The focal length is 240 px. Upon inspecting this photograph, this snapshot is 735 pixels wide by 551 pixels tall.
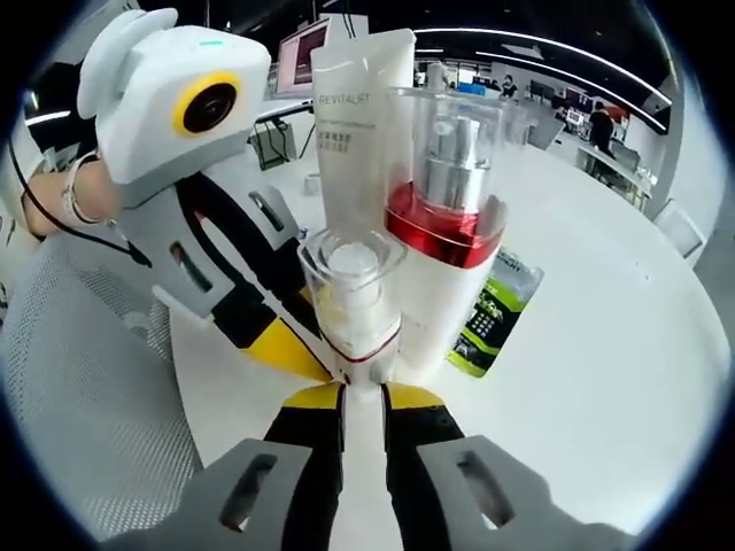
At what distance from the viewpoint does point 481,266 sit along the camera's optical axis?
74 mm

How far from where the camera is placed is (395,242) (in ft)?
0.26

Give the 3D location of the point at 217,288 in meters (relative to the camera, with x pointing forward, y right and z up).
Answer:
(0.089, -0.062, -0.005)

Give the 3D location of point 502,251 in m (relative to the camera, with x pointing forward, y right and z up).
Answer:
(0.245, 0.158, 0.028)

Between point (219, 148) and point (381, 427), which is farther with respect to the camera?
point (381, 427)

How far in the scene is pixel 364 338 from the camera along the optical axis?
8.7cm

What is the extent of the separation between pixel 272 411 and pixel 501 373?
16.9 cm

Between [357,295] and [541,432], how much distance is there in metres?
0.17

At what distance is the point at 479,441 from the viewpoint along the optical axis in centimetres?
5.4

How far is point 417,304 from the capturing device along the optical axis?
0.296 ft

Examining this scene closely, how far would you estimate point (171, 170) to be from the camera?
69 mm

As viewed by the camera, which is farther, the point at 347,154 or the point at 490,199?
the point at 347,154

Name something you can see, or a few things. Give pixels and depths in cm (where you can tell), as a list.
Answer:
- small clear-capped bottle (351, 301)
- taller clear-capped pump bottle (448, 189)
- white mesh basket (80, 379)
- big white tube (358, 115): 7.6 cm
- green-and-black sachet (494, 316): 18.6 cm

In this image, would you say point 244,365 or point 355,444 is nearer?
point 355,444

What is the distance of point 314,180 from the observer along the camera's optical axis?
0.34m

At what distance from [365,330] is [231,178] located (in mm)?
98

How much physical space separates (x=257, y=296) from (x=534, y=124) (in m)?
2.46

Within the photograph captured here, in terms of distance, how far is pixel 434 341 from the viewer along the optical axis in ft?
0.34
